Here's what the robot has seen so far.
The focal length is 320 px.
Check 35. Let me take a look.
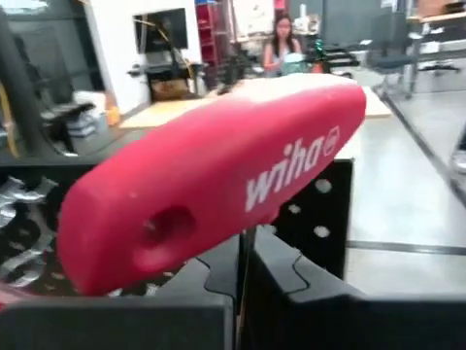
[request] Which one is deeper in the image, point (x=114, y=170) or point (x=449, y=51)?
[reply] Point (x=449, y=51)
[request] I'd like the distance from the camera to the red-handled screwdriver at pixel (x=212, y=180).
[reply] 0.06 m
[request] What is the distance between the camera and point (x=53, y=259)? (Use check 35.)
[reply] 0.19 m
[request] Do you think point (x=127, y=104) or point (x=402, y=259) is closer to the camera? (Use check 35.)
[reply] Point (x=402, y=259)
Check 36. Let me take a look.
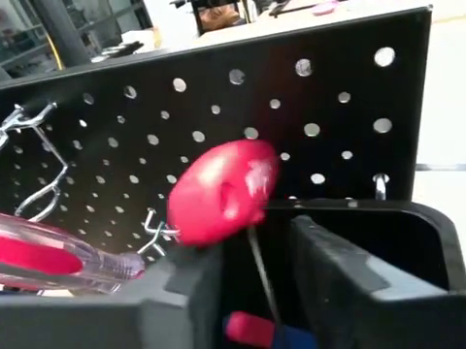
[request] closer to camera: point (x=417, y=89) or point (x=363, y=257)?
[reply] Point (x=363, y=257)
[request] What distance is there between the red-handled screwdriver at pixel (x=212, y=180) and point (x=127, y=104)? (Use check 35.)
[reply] 5.65 m
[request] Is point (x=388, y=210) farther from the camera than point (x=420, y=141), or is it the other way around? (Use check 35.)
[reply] Point (x=420, y=141)
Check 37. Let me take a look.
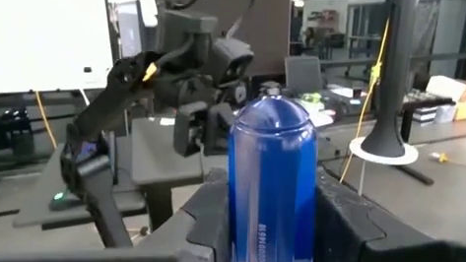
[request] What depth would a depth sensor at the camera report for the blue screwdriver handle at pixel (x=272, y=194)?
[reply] 0.08 m
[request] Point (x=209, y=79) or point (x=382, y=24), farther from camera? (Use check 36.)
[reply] Point (x=209, y=79)
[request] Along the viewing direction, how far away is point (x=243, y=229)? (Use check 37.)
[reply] 0.09 m
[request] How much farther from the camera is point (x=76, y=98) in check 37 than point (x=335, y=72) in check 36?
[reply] 2.61 m
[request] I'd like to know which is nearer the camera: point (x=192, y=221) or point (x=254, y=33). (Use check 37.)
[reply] Point (x=192, y=221)
